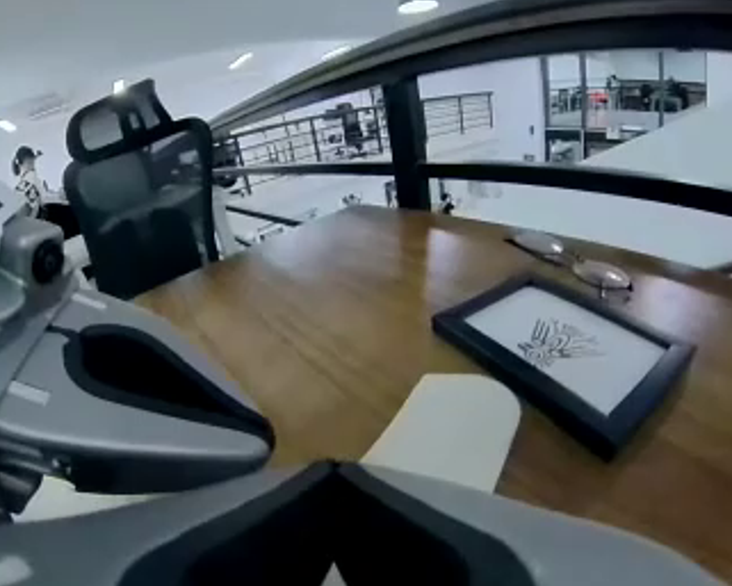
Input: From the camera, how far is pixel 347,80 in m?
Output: 0.618 meters
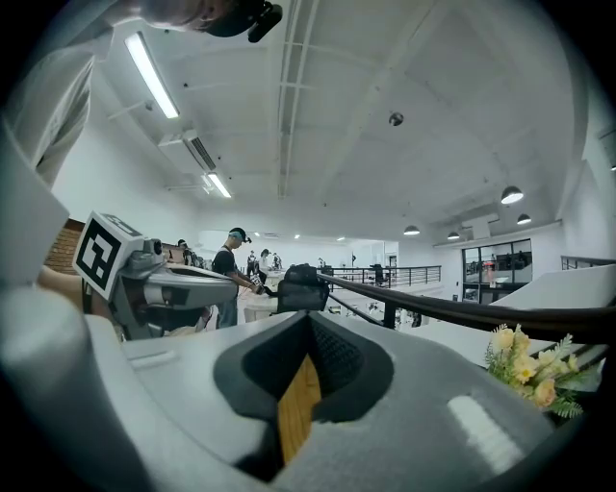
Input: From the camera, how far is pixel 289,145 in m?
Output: 2.406 meters
